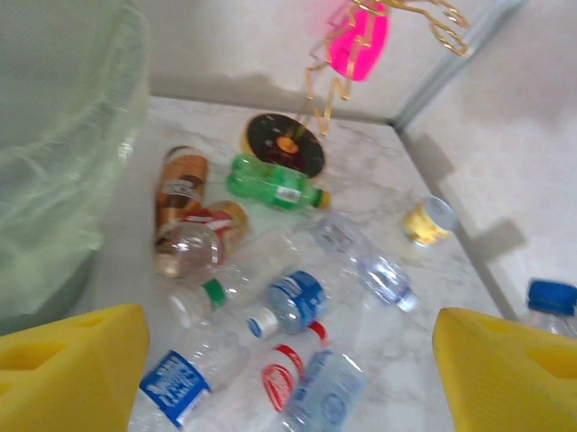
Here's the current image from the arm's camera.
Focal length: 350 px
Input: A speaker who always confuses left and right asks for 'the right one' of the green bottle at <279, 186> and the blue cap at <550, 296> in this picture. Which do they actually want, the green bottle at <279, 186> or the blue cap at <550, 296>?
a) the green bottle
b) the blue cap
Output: a
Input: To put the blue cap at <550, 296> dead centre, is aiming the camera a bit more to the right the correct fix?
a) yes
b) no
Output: a
